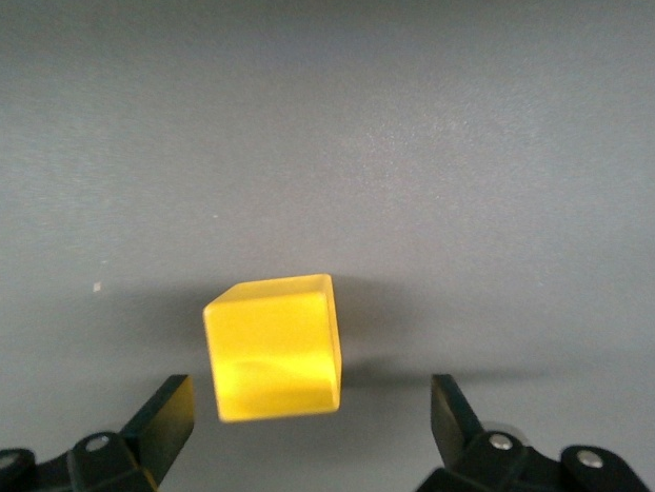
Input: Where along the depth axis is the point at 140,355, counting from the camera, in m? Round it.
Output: Roughly 0.21 m
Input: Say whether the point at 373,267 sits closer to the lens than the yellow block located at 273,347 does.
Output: No
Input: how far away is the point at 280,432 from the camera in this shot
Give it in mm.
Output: Roughly 213 mm
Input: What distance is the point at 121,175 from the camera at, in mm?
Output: Roughly 206 mm
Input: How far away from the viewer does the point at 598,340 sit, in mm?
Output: Roughly 204 mm
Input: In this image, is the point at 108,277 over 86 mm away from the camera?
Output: Yes
